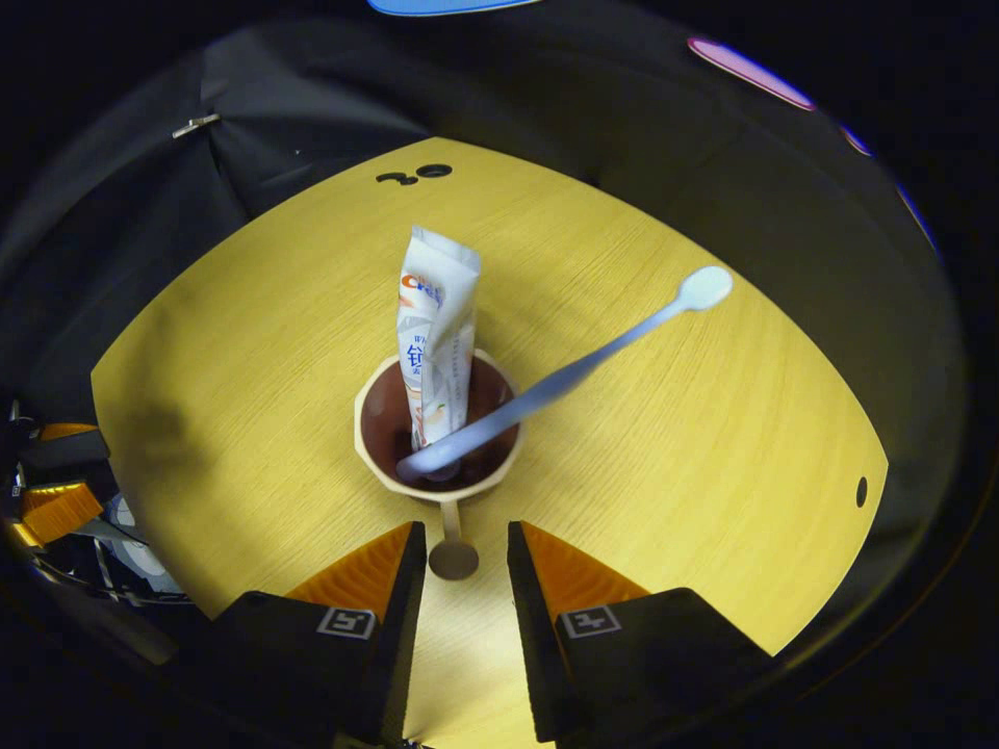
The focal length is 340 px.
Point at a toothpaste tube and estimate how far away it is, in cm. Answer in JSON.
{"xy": [432, 323], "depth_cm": 12.6}
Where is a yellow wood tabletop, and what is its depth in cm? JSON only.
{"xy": [681, 438], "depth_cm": 23.8}
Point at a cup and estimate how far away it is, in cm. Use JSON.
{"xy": [389, 416], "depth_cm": 17.5}
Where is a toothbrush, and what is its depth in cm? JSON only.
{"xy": [571, 375], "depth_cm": 12.4}
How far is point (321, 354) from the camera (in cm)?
29.0
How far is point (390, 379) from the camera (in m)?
0.17
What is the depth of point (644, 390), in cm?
25.7
